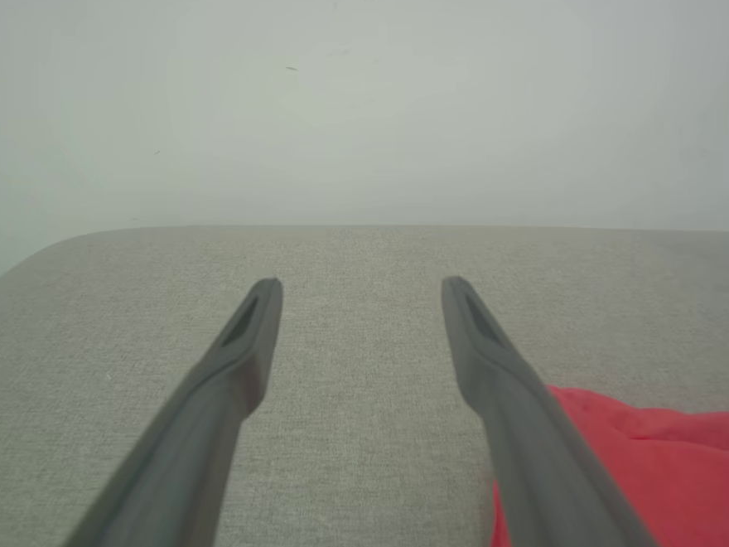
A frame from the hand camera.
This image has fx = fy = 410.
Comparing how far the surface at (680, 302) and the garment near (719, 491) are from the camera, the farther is the surface at (680, 302).
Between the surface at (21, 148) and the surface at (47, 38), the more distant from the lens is the surface at (21, 148).
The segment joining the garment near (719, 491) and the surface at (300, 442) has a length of 215 millimeters.
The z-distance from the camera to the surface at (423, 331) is 312 millimeters.
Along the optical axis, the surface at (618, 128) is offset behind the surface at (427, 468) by 377 millimeters.
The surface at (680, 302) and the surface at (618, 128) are 371 millimeters apart.
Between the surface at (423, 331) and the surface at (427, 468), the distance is 110 millimeters.
